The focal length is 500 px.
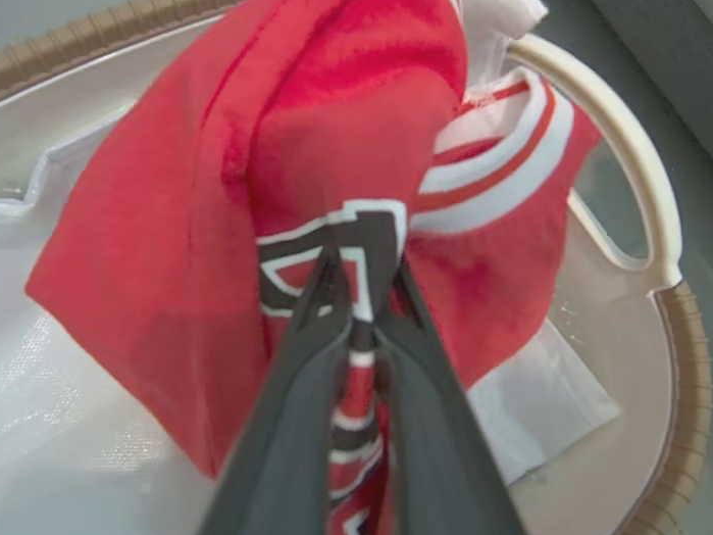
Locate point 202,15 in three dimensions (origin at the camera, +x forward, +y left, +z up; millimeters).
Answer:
(163, 53, 87)

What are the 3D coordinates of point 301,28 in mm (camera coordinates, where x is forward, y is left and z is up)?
(107, 12, 54)

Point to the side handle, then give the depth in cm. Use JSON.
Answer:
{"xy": [632, 161], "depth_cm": 16.5}

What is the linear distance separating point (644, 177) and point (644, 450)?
98 millimetres

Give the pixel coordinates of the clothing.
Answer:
(315, 101)

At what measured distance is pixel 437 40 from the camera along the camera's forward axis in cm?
11.3

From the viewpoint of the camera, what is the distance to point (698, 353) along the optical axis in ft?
0.574

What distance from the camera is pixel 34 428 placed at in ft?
0.684

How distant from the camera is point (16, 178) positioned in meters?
0.171

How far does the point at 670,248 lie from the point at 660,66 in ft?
0.706

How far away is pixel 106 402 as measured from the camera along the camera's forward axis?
220mm

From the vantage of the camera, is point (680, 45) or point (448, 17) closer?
point (448, 17)

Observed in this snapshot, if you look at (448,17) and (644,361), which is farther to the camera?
(644,361)

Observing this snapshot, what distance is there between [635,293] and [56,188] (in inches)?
8.68

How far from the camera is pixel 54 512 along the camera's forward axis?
0.198m

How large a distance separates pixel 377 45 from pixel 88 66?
108mm

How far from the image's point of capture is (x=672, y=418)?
0.180 m

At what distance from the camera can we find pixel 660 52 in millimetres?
310

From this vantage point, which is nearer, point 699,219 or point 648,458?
point 648,458
